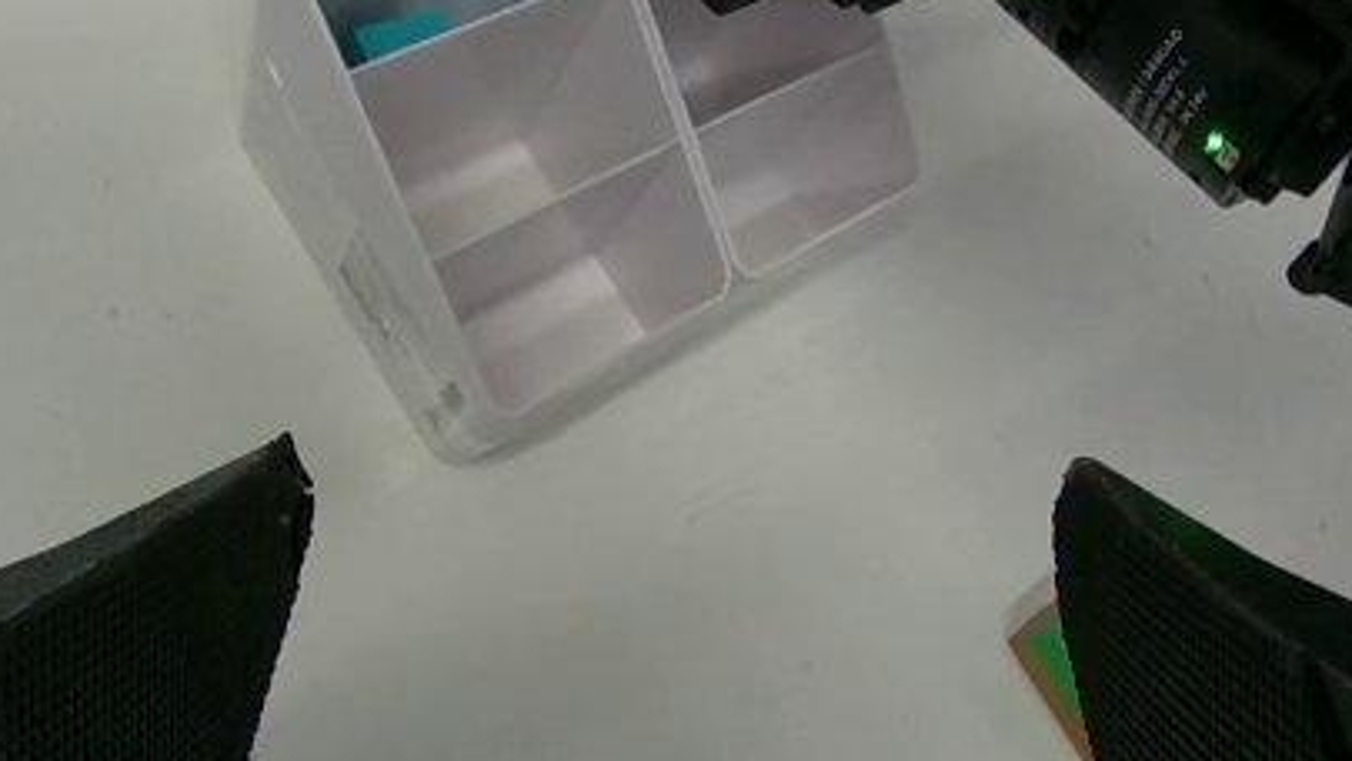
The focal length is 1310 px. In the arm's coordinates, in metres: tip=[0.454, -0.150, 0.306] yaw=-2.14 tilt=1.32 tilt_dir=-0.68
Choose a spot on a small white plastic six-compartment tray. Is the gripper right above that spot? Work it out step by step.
Small white plastic six-compartment tray: at (495, 248)
Spot straight below the gripper: (322, 732)
Error right in the picture ≈ 0.023 m
Error up in the picture ≈ 0.135 m
Picture right, in the arm's axes = (cos(yaw), sin(yaw)) = (cos(-2.14), sin(-2.14)) = (-0.539, -0.842)
Picture up, in the arm's axes = (-sin(yaw), cos(yaw)) = (0.842, -0.539)
Move = error right · picture right + error up · picture up = 0.023 · (-0.539, -0.842) + 0.135 · (0.842, -0.539) = (0.101, -0.092) m
Goal = tip + move = (0.454, -0.150) + (0.101, -0.092) = (0.555, -0.242) m
Distance to move = √(0.101² + (-0.092)²) = 0.137 m
Lined up (within 0.02 m)? 0.137 ≥ 0.02, so no
